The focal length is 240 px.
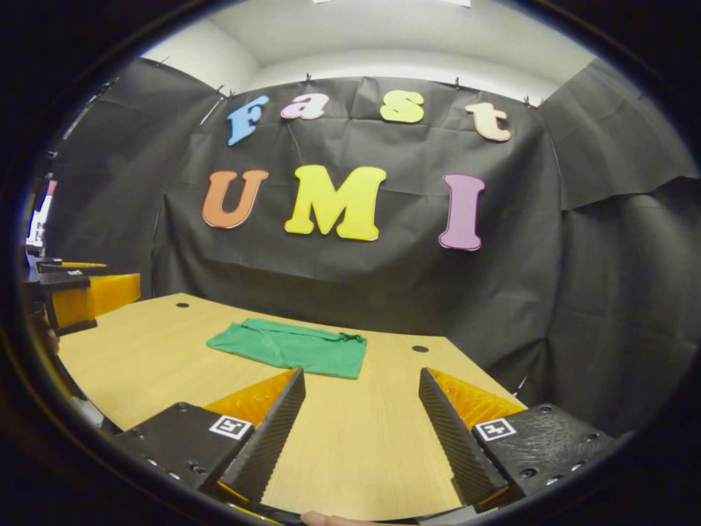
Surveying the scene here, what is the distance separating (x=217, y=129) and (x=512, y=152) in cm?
143.7

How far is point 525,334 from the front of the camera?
65.1 centimetres

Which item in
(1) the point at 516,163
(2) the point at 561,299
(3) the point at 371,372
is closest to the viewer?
(3) the point at 371,372

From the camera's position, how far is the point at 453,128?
0.774 m

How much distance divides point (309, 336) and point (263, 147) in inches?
35.73

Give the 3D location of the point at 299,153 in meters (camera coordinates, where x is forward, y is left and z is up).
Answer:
(0.862, 0.219, 0.520)

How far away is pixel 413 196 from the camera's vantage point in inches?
30.77

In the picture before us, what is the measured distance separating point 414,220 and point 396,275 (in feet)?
0.724

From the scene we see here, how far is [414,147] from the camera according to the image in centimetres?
80.0

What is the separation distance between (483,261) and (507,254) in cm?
11.1

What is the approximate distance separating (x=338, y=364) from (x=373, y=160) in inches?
31.35

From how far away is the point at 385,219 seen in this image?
0.791m

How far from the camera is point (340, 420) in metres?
0.325

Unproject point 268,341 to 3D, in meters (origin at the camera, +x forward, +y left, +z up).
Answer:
(0.599, 0.236, -0.249)

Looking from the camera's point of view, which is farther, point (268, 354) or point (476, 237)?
point (476, 237)

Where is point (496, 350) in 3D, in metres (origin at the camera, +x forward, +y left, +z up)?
(0.688, -0.542, -0.368)

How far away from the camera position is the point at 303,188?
846mm

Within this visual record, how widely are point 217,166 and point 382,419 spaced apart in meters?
1.221

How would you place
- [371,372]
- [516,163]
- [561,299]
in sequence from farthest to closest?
1. [516,163]
2. [561,299]
3. [371,372]

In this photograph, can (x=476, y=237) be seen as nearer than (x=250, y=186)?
Yes

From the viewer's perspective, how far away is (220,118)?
910 mm

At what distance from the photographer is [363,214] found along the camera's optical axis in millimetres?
804

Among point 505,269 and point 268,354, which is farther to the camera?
point 505,269
